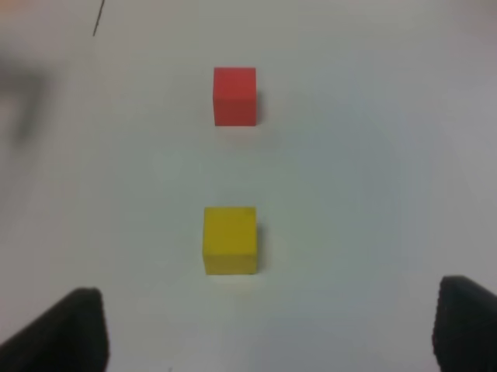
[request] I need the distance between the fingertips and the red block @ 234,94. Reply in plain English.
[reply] Around 33.1 cm to the red block @ 234,94.
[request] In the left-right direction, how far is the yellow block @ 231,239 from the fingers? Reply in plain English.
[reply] That's 1.0 cm left.
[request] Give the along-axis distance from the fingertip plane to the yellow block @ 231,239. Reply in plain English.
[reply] 20.9 cm more.
